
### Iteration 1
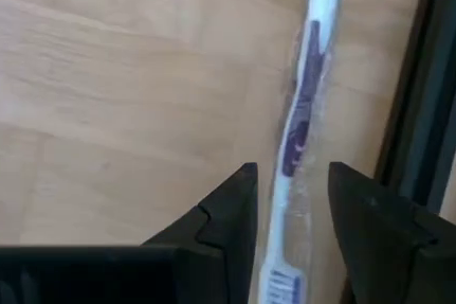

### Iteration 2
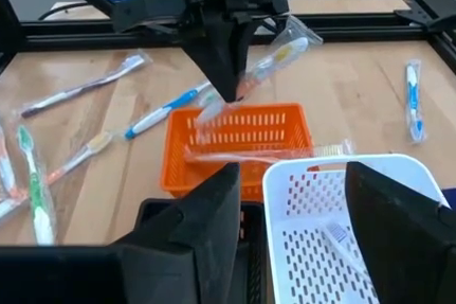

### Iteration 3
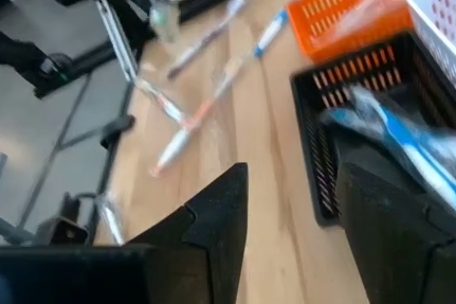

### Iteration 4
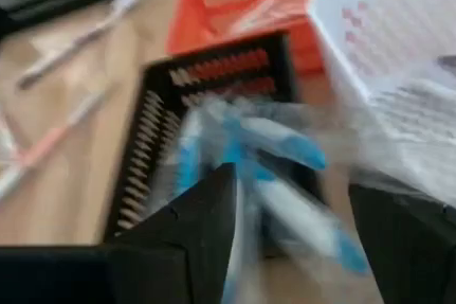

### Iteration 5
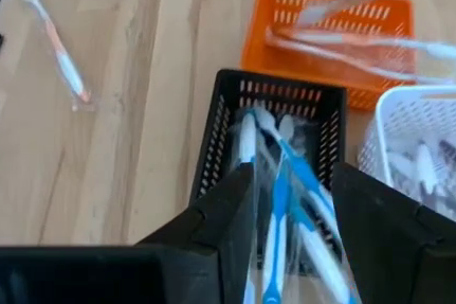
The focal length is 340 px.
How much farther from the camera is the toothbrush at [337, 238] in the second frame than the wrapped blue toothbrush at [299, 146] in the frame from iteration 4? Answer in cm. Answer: 17.6 cm
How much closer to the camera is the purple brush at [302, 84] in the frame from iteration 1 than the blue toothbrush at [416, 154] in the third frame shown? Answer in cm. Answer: 7.4 cm
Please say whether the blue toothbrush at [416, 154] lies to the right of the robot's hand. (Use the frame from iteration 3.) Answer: yes
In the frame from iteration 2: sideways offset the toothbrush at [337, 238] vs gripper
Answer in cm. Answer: 6.7 cm right
